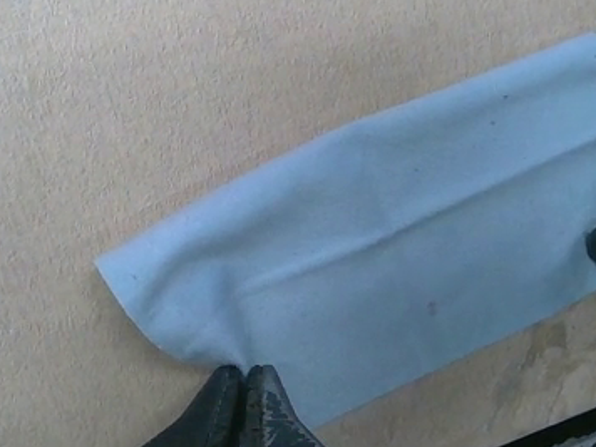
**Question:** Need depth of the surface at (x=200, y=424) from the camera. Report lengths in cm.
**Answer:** About 10.4 centimetres from the camera.

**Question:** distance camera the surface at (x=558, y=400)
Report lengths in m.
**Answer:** Looks like 0.184 metres.

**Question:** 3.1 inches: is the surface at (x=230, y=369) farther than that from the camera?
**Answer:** Yep.

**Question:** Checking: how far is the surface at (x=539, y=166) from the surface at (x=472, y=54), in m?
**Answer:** They're about 0.034 metres apart.

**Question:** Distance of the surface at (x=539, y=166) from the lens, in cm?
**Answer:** Looks like 17.3 centimetres.

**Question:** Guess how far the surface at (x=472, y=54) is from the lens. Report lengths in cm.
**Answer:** Depth: 16.6 centimetres.

